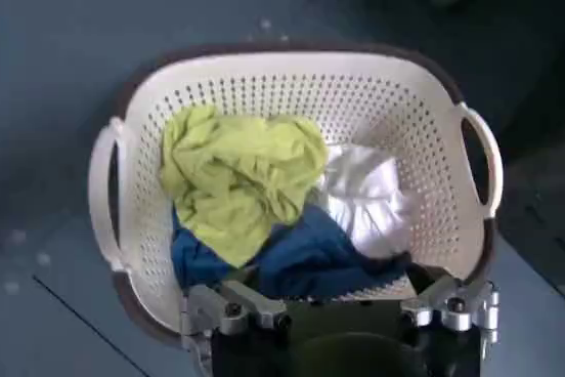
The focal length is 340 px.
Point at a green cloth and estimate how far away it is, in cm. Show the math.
Pixel: (244, 163)
Opposite edges: (230, 264), (249, 116)
Size in the image = √((249 − 230)² + (264 − 116)²) = 149 px
Physical size ≈ 19.5 cm
Distance = focal length × physical size ÷ size in the image = 340 × 19.5 ÷ 149 = 44.5 cm
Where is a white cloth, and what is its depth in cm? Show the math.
Pixel: (362, 199)
Opposite edges: (317, 187), (415, 215)
Size in the image = √((415 − 317)² + (215 − 187)²) = 102 px
Physical size ≈ 15.0 cm
Distance = focal length × physical size ÷ size in the image = 340 × 15.0 ÷ 102 = 50.0 cm
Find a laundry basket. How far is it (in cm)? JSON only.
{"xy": [383, 101], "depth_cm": 47.7}
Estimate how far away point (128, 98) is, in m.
0.344
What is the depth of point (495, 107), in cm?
70.0
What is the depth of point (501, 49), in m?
0.747
